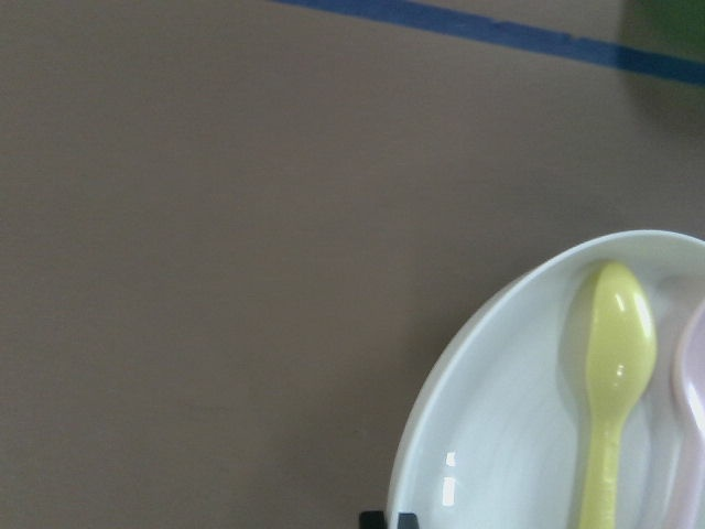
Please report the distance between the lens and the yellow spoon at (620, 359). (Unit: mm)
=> 183 millimeters.
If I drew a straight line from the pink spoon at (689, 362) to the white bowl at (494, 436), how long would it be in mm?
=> 82 millimeters.
